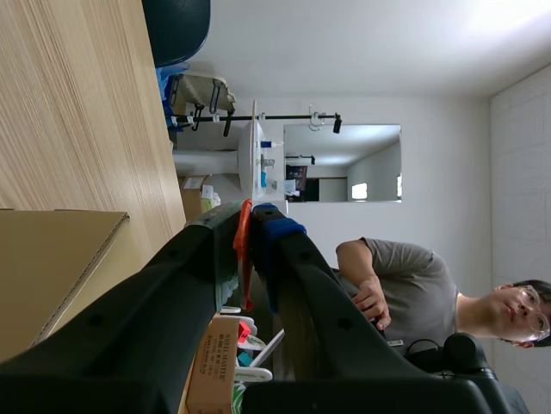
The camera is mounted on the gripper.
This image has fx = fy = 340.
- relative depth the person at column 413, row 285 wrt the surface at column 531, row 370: -113.3 centimeters
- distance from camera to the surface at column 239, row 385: 68.8 centimeters
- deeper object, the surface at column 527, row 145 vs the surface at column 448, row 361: the surface at column 527, row 145
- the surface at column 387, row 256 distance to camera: 92.7 centimeters
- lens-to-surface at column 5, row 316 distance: 11.5 centimeters
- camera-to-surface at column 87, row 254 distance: 14.2 centimeters
